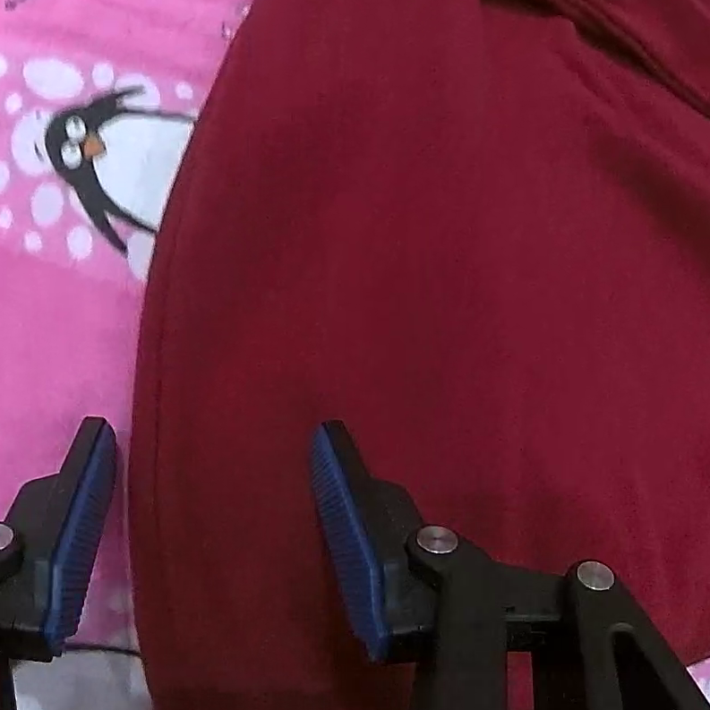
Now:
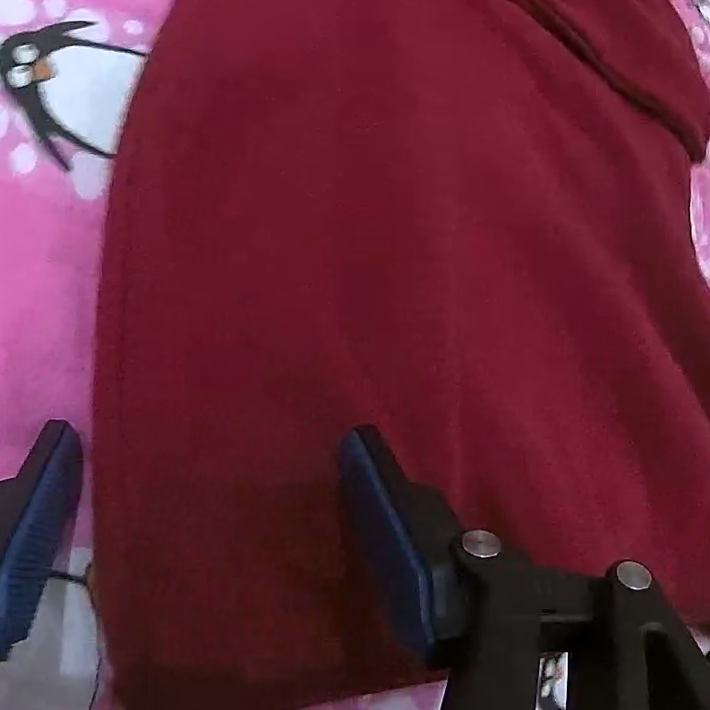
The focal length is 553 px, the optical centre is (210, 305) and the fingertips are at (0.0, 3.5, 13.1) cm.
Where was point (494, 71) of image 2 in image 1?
[556, 98]
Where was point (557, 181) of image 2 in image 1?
[620, 202]
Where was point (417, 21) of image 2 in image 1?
[473, 50]
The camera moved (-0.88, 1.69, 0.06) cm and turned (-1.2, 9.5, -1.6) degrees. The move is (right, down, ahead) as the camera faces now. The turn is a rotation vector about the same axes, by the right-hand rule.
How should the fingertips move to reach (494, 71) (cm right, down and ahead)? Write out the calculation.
Match in image 1: (556, 98)
Lens distortion: too large to triangulate
Depth: about 21.1 cm
Right of the camera: about 12.9 cm
Down from the camera: about -10.7 cm
From the fingertips = (right, down, depth) - fingertips = (12.9, -10.7, 21.1) - (0.0, 3.5, 13.1) = (12.9, -14.2, 8.0) cm
If I closed now, would that point be between the fingertips? no
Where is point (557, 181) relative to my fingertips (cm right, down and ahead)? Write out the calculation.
Match in image 1: (620, 202)
Lens distortion: too large to triangulate
Depth: about 20.2 cm
Right of the camera: about 15.1 cm
Down from the camera: about -5.4 cm
From the fingertips = (right, down, depth) - fingertips = (15.1, -5.4, 20.2) - (0.0, 3.5, 13.1) = (15.1, -8.9, 7.1) cm
If I closed now, would that point be between the fingertips? no
